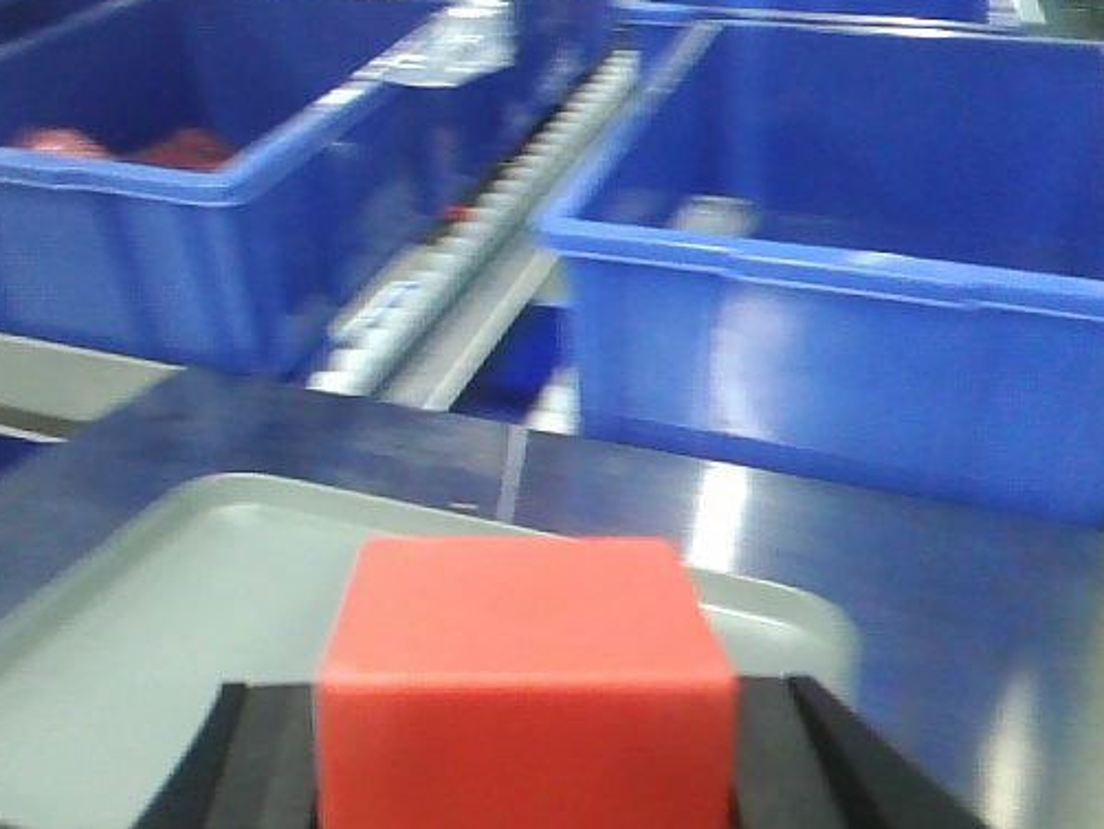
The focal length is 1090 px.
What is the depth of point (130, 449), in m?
0.650
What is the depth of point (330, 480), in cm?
62.3
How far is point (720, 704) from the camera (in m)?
0.090
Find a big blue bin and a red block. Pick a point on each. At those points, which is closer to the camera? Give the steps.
Big blue bin: pixel (951, 291), depth ≈ 55.7 cm
Red block: pixel (526, 693), depth ≈ 8.8 cm
Compare the depths: 8.8 < 55.7
Closer to the camera: red block
